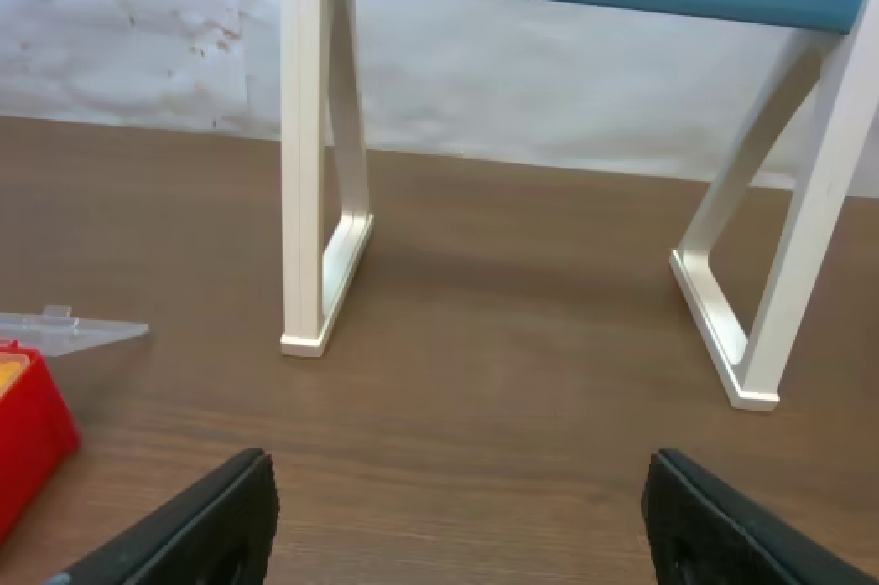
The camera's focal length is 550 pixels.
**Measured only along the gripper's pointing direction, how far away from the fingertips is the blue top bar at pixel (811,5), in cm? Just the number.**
22.5

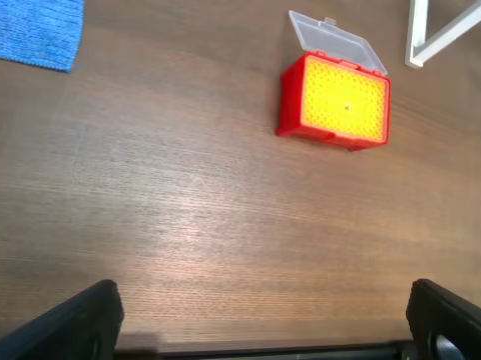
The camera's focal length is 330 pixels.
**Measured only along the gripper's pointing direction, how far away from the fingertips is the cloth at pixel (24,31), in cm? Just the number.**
24.0

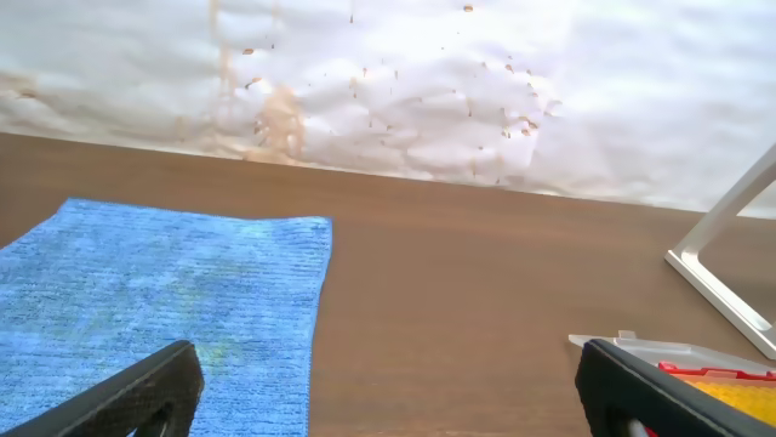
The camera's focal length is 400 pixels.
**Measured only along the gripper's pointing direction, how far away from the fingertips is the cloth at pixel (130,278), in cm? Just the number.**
20.4

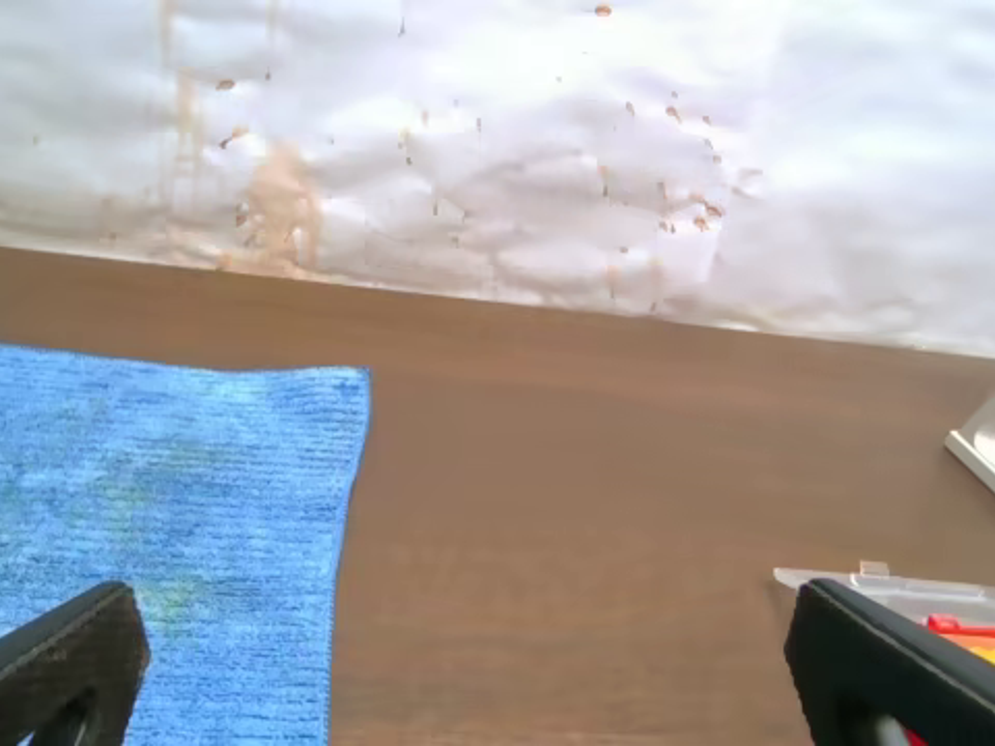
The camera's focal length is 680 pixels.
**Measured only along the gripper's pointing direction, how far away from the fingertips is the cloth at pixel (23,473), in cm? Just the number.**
20.4

